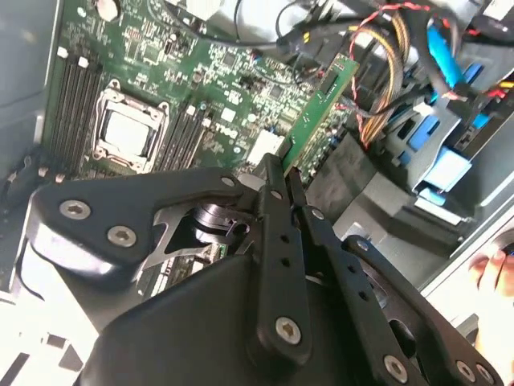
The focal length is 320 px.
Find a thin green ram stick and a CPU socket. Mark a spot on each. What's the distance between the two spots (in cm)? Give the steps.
Thin green ram stick: at (341, 70), depth ≈ 14.9 cm
CPU socket: at (131, 128), depth ≈ 35.7 cm
Offset in the image plane ≈ 18.1 cm
Depth offset = 35.7 - 14.9 = 20.8 cm
Straight-line distance = √(offset in the image plane² + depth offset²) = √(18.1² + 20.8²) = 27.6 cm
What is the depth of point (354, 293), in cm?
8.5
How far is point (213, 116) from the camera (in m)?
0.356
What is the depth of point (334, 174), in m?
0.321
